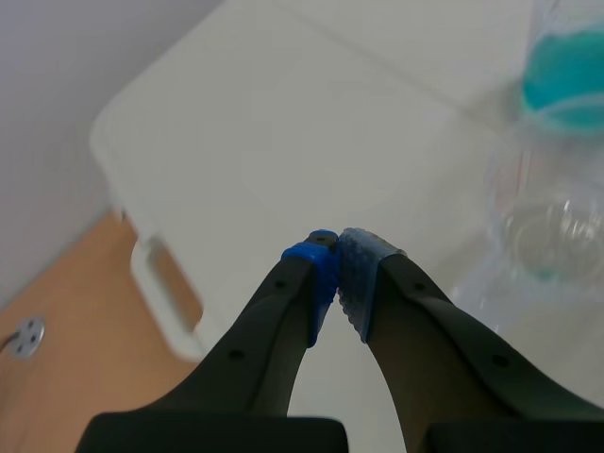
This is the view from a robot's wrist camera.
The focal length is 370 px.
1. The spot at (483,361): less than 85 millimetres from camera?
yep
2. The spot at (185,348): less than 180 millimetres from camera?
nope
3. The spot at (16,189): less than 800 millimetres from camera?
yep
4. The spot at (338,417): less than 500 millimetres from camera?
yep
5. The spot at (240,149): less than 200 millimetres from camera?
nope
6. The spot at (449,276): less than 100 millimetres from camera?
nope
